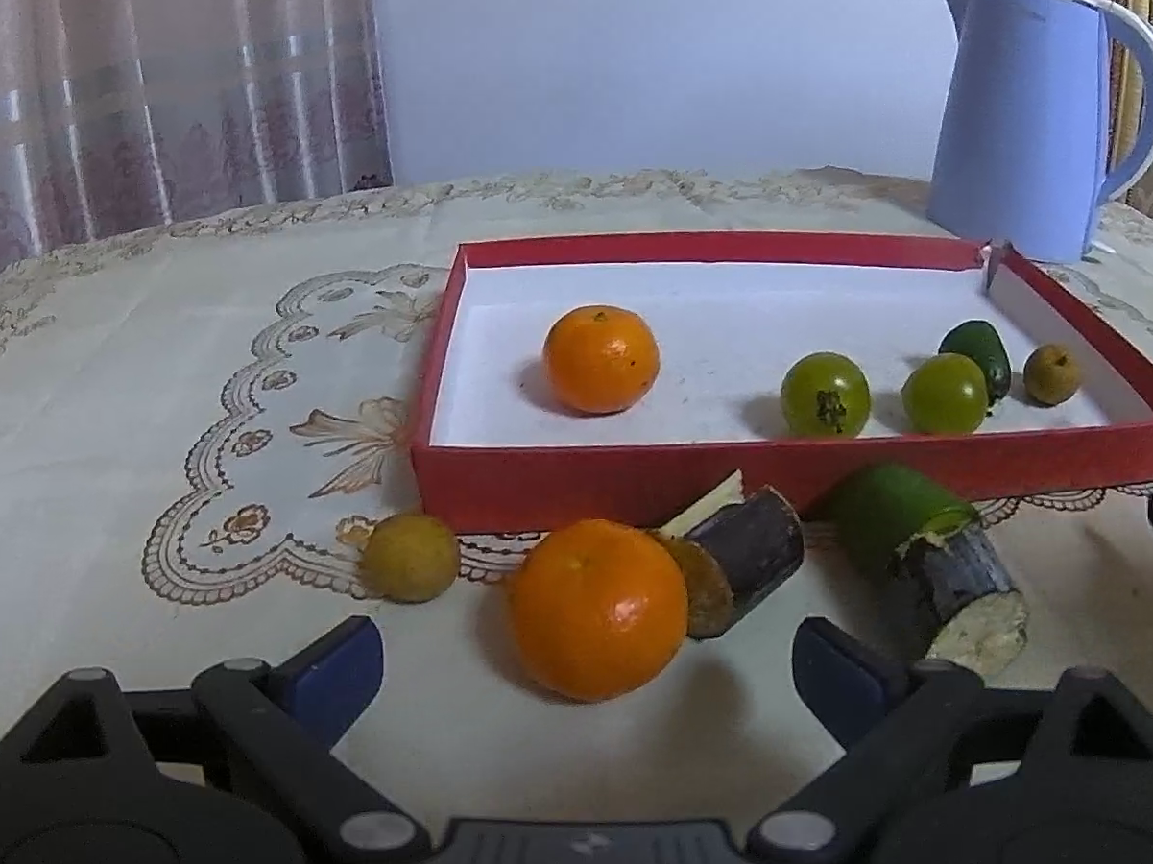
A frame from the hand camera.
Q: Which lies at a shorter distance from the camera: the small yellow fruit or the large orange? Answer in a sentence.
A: The large orange is nearer.
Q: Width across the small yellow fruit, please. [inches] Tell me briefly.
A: 1.1 inches wide.
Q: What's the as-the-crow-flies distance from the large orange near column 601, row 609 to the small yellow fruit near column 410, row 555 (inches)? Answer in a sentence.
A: The distance is about 2.4 inches.
